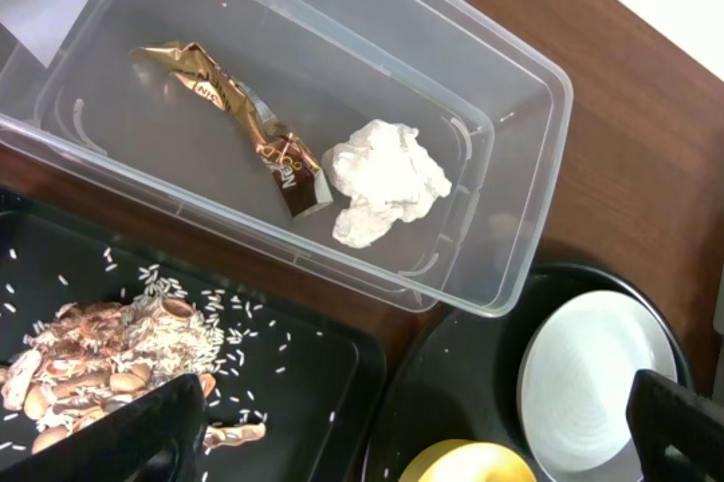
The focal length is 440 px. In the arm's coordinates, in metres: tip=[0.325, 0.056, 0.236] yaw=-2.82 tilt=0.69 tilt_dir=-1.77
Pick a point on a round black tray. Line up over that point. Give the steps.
Round black tray: pixel (453, 387)
Spot straight below the gripper: (294, 325)
Gap right in the picture ~ 0.133 m
Gap up in the picture ~ -0.054 m
Picture right, in the arm's axes = (cos(yaw), sin(yaw)) = (cos(-2.82), sin(-2.82)) = (-0.949, -0.316)
Picture up, in the arm's axes = (-sin(yaw), cos(yaw)) = (0.316, -0.949)
Move = gap right * picture right + gap up * picture up = 0.133 * (-0.949, -0.316) + (-0.054) * (0.316, -0.949) = (-0.143, 0.009) m
New position = tip + move = (0.325, 0.056) + (-0.143, 0.009) = (0.182, 0.065) m
Length of the move = sqrt((-0.143)**2 + 0.009**2) = 0.143 m
Already lined up (within 0.02 m)? 0.143 >= 0.02, so no
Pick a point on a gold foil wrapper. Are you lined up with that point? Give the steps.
Gold foil wrapper: pixel (283, 153)
Spot straight below the gripper: (294, 325)
Gap right in the picture ~ -0.016 m
Gap up in the picture ~ 0.119 m
Picture right, in the arm's axes = (cos(yaw), sin(yaw)) = (cos(-2.82), sin(-2.82)) = (-0.949, -0.316)
Picture up, in the arm's axes = (-sin(yaw), cos(yaw)) = (0.316, -0.949)
Move = gap right * picture right + gap up * picture up = -0.016 * (-0.949, -0.316) + 0.119 * (0.316, -0.949) = (0.053, -0.108) m
New position = tip + move = (0.325, 0.056) + (0.053, -0.108) = (0.378, -0.052) m
Length of the move = sqrt(0.053**2 + (-0.108)**2) = 0.120 m
Lined up (within 0.02 m)? 0.120 >= 0.02, so no
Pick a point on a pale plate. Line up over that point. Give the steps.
Pale plate: pixel (599, 340)
Spot straight below the gripper: (294, 325)
Gap right in the picture ~ 0.291 m
Gap up in the picture ~ -0.020 m
Picture right, in the arm's axes = (cos(yaw), sin(yaw)) = (cos(-2.82), sin(-2.82)) = (-0.949, -0.316)
Picture up, in the arm's axes = (-sin(yaw), cos(yaw)) = (0.316, -0.949)
Move = gap right * picture right + gap up * picture up = 0.291 * (-0.949, -0.316) + (-0.020) * (0.316, -0.949) = (-0.282, -0.073) m
New position = tip + move = (0.325, 0.056) + (-0.282, -0.073) = (0.043, -0.017) m
Length of the move = sqrt((-0.282)**2 + (-0.073)**2) = 0.291 m
Already lined up (within 0.02 m)? 0.291 >= 0.02, so no
